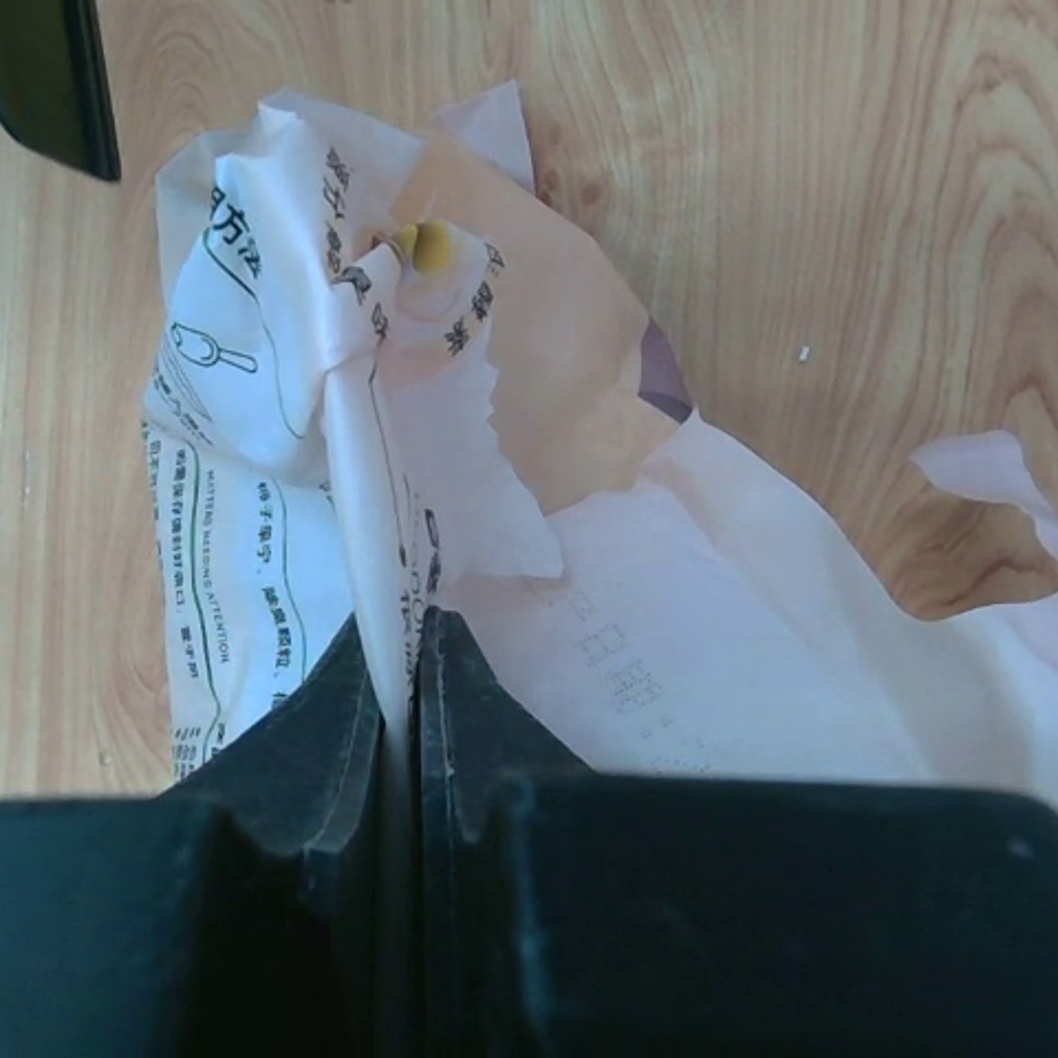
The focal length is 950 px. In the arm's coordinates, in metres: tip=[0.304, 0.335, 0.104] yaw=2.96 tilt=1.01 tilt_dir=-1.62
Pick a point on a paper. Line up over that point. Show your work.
Paper: at (448, 406)
Spot straight below the gripper: (455, 638)
Offset right in the picture ~ 0.015 m
Offset up in the picture ~ 0.035 m
Picture right, in the arm's axes = (cos(yaw), sin(yaw)) = (cos(2.96), sin(2.96)) = (-0.984, 0.181)
Picture up, in the arm's axes = (-sin(yaw), cos(yaw)) = (-0.181, -0.984)
Move = offset right * picture right + offset up * picture up = 0.015 * (-0.984, 0.181) + 0.035 * (-0.181, -0.984) = (-0.021, -0.032) m
New position = tip + move = (0.304, 0.335) + (-0.021, -0.032) = (0.283, 0.303) m
Distance to move = sqrt((-0.021)**2 + (-0.032)**2) = 0.038 m
Lined up before the move (within 0.02 m)? 0.038 >= 0.02, so no
